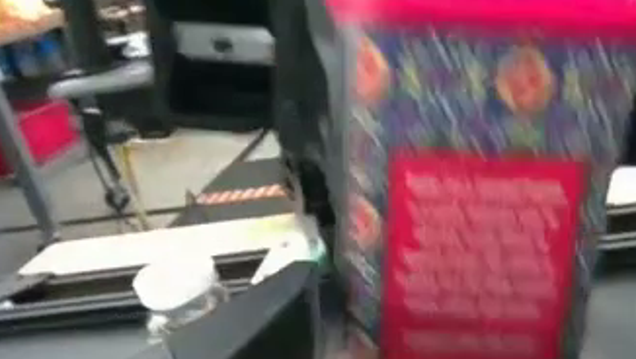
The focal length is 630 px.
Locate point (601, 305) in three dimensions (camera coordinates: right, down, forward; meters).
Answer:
(0.200, 0.089, 0.420)

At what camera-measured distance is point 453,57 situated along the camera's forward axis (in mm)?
81

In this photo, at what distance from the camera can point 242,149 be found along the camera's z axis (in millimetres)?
3809

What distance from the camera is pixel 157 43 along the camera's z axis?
0.204 metres

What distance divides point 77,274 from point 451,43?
64.6 centimetres

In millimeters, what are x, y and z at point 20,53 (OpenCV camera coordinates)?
(-1391, -601, 3271)

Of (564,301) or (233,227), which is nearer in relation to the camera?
(564,301)

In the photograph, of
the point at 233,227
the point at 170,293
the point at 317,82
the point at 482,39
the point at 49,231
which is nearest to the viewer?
the point at 482,39

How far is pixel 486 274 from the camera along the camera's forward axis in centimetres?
9.3

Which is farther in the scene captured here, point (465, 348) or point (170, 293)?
point (170, 293)

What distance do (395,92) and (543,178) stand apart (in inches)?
0.97

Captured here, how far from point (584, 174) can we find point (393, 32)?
0.034 m

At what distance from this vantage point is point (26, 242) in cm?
319.2

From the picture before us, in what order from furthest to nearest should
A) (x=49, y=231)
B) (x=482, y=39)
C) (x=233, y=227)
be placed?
(x=49, y=231)
(x=233, y=227)
(x=482, y=39)

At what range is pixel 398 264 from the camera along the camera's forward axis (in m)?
0.094

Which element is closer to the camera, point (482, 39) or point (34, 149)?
point (482, 39)

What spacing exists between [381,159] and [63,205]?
3.647m

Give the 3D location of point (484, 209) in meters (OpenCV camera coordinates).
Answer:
(0.024, 0.004, 0.089)

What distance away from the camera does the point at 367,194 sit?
0.091m

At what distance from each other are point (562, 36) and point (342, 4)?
30mm

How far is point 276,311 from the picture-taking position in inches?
3.40

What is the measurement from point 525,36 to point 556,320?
0.148ft

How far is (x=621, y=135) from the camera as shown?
83mm
